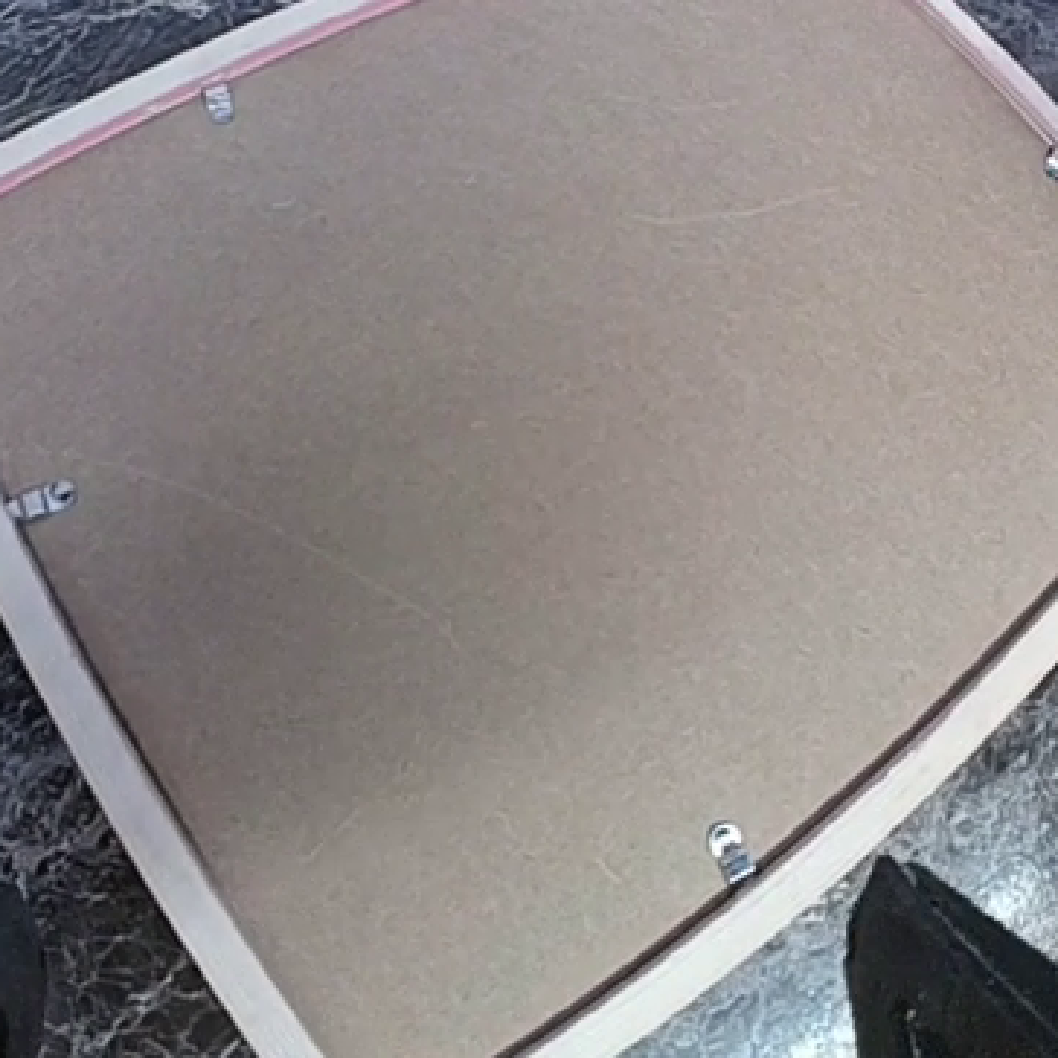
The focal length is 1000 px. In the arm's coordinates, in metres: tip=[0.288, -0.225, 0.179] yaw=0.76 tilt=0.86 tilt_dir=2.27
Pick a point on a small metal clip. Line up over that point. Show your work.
Small metal clip: at (39, 501)
Spot straight below the gripper: (400, 891)
Error right in the picture ~ -0.107 m
Error up in the picture ~ 0.106 m
Picture right, in the arm's axes = (cos(yaw), sin(yaw)) = (cos(0.76), sin(0.76)) = (0.725, 0.689)
Picture up, in the arm's axes = (-sin(yaw), cos(yaw)) = (-0.689, 0.725)
Move = error right * picture right + error up * picture up = -0.107 * (0.725, 0.689) + 0.106 * (-0.689, 0.725) = (-0.151, 0.003) m
Goal = tip + move = (0.288, -0.225) + (-0.151, 0.003) = (0.137, -0.222) m
Distance to move = sqrt((-0.151)**2 + 0.003**2) = 0.151 m
Lined up already (within 0.02 m)? 0.151 >= 0.02, so no
